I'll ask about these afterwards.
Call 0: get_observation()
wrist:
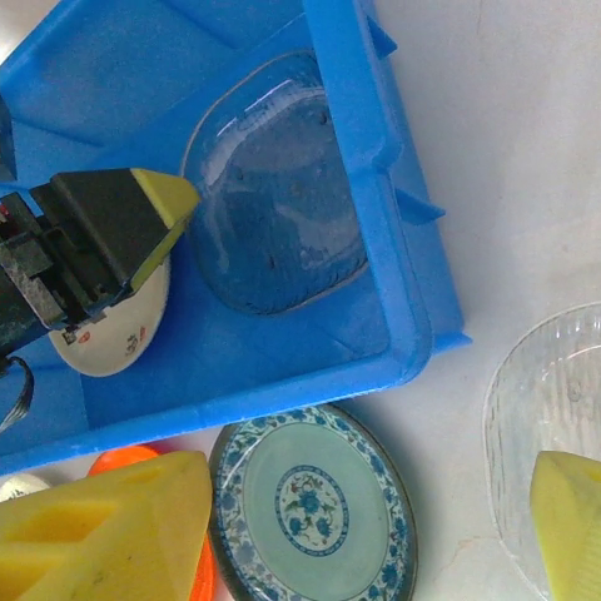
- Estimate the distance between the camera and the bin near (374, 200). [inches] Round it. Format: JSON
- {"result_in": 7}
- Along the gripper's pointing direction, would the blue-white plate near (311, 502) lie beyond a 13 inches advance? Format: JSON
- {"result": false}
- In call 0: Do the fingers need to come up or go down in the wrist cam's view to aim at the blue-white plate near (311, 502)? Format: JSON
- {"result": "down"}
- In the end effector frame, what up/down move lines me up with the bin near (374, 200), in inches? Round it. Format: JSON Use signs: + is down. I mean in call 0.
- {"down_in": -1}
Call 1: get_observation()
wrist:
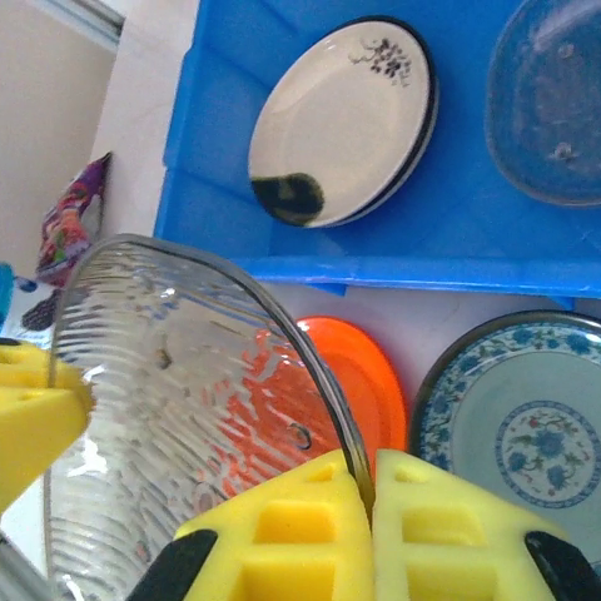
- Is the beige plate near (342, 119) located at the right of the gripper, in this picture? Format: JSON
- {"result": false}
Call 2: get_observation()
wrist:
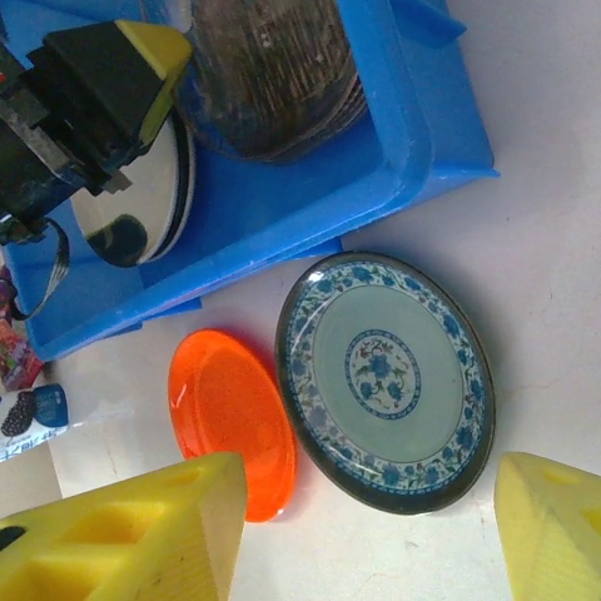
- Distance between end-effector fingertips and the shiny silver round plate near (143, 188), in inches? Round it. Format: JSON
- {"result_in": 14}
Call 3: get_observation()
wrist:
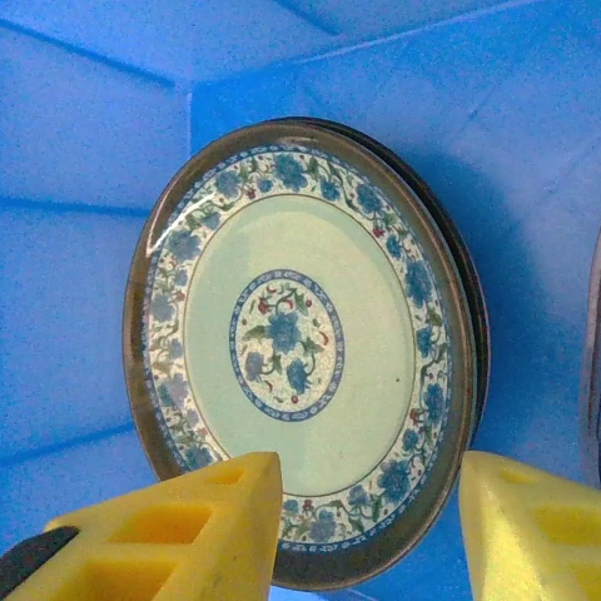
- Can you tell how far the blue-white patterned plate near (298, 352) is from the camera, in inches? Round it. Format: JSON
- {"result_in": 7}
